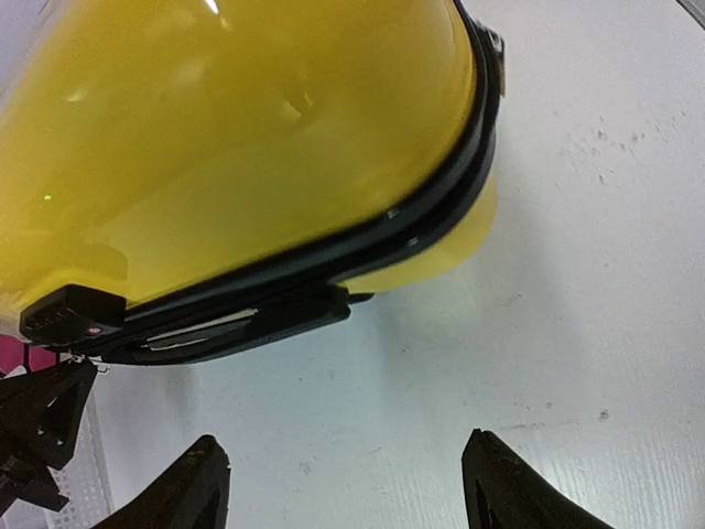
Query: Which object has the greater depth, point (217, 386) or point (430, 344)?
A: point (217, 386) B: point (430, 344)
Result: A
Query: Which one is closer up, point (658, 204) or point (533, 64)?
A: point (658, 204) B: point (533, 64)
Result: A
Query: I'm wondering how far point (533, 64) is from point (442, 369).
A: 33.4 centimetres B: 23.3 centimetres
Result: B
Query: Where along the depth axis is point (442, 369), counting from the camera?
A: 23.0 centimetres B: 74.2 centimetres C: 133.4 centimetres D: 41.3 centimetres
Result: A
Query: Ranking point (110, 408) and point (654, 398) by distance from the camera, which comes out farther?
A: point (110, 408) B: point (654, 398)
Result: A
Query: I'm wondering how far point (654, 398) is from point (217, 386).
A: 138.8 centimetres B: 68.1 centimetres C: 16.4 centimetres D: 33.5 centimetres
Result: D
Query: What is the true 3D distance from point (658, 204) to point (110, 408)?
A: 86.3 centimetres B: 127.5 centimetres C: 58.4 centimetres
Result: C
